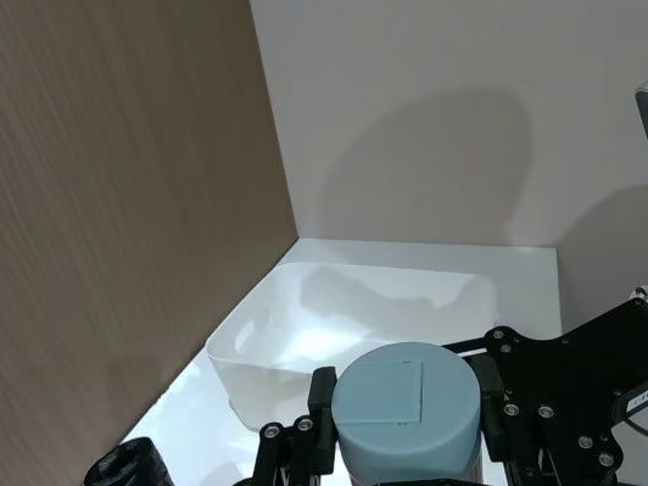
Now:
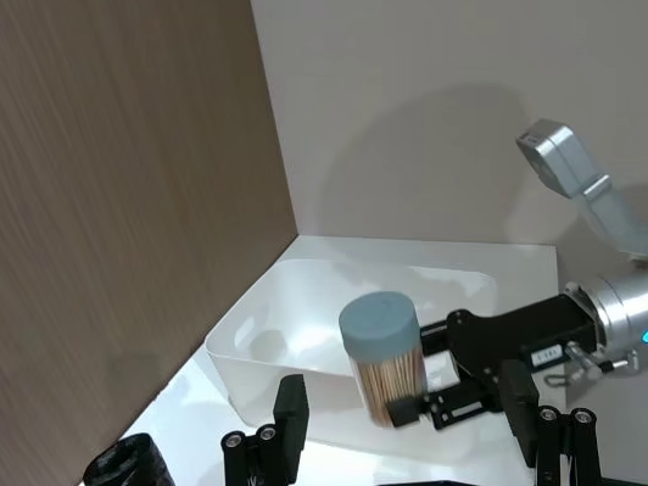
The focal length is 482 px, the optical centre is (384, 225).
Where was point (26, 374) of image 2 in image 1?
[27, 378]
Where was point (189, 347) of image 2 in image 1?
[190, 351]
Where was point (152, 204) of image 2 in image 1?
[153, 207]
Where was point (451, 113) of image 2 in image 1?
[450, 116]
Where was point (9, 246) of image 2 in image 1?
[10, 251]
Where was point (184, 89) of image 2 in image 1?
[184, 93]
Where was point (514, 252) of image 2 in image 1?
[514, 255]
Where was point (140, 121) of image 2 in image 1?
[141, 125]
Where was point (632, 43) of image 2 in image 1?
[631, 46]
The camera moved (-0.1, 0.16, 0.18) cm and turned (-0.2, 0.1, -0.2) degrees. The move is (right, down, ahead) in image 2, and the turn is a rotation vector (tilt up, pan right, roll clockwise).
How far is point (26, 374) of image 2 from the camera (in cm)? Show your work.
In image 1: (27, 378)
Lens distortion: small
Without the rotation = (27, 378) rotated by (0.2, -0.1, 0.2) degrees = (26, 375)
Shift in y = 375 - 374 = 1 px, too small to triangulate
Estimated depth ≈ 45.2 cm
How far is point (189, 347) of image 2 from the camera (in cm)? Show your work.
In image 1: (190, 351)
Lens distortion: small
Without the rotation = (190, 351) rotated by (0.2, -0.1, 0.2) degrees = (189, 349)
Shift in y = 349 - 347 = 2 px, too small to triangulate
Estimated depth ≈ 67.8 cm
